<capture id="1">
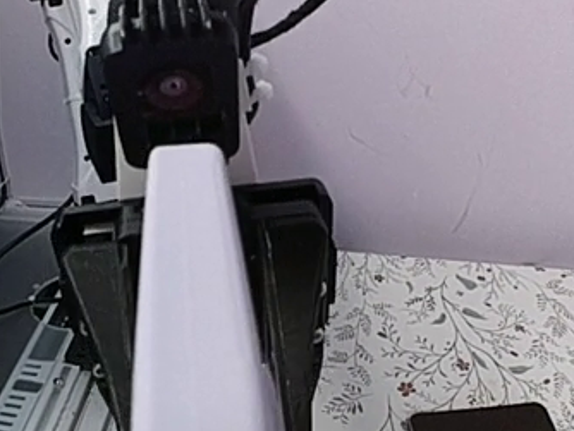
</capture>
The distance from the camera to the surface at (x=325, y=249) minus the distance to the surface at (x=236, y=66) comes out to 3.7 cm.
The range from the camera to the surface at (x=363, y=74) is 71.0 cm.
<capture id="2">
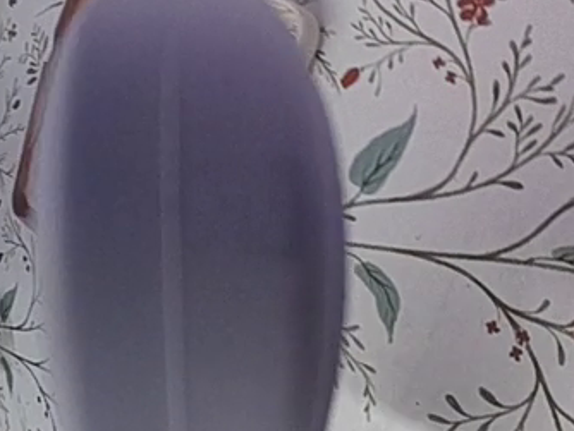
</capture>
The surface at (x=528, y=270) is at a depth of 16.3 cm.
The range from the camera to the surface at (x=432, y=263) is 18.1 cm.
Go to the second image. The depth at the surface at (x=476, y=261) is 17.3 cm.
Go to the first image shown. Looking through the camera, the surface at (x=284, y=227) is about 19.0 cm away.
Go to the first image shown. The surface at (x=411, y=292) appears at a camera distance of 68.9 cm.
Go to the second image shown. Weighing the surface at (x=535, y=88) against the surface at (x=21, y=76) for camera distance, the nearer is the surface at (x=535, y=88).
